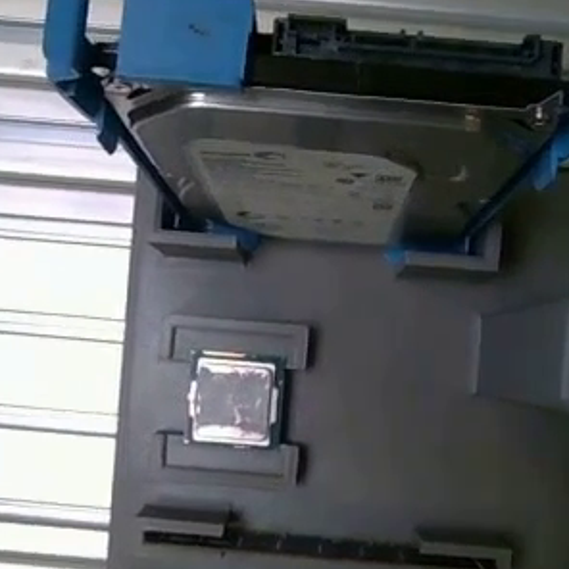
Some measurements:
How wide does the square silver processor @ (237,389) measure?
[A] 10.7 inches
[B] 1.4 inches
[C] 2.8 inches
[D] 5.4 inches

[B]

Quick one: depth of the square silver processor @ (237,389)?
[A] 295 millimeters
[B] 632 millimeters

[A]

